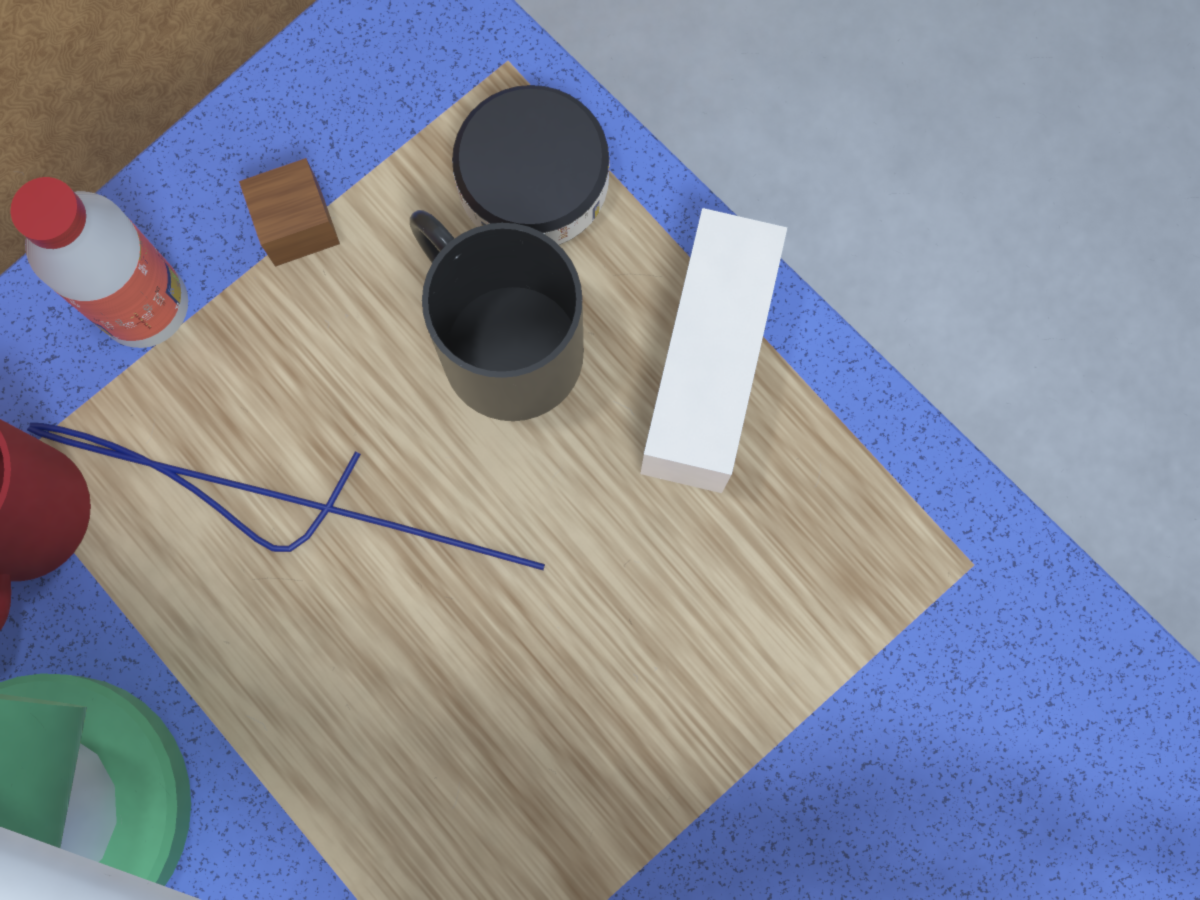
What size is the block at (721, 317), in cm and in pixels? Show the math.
True span ~ 14.1 cm
Opposite edges: (683, 483), (744, 218)
Apparent span = sqrt((744 - 683)**2 + (483 - 218)**2) = 272 px
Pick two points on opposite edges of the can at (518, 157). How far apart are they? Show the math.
True span ~ 8.5 cm
Opposite edges: (454, 143), (608, 177)
Apparent span = sqrt((608 - 454)**2 + (177 - 143)**2) = 158 px
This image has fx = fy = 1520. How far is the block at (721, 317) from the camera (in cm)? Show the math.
Depth = focal length * true span / apparent span = 1520 * 14.1 / 272 = 78.8 cm
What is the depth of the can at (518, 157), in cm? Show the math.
Depth = focal length * true span / apparent span = 1520 * 8.5 / 158 = 81.8 cm
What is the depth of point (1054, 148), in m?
1.53
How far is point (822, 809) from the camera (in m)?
0.79
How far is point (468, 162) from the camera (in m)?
0.81
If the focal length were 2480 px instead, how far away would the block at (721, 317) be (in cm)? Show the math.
Depth = focal length * true span / apparent span = 2480 * 14.1 / 272 = 128.6 cm
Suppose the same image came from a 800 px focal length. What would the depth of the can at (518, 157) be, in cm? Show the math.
Depth = focal length * true span / apparent span = 800 * 8.5 / 158 = 43.0 cm
